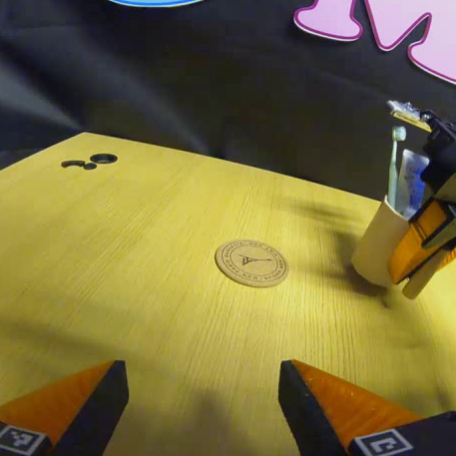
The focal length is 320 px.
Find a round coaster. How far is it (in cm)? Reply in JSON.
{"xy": [251, 262], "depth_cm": 37.7}
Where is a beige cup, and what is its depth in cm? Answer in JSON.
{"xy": [384, 232], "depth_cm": 32.9}
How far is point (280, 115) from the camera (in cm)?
57.3
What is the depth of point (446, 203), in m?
0.230
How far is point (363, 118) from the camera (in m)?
0.526
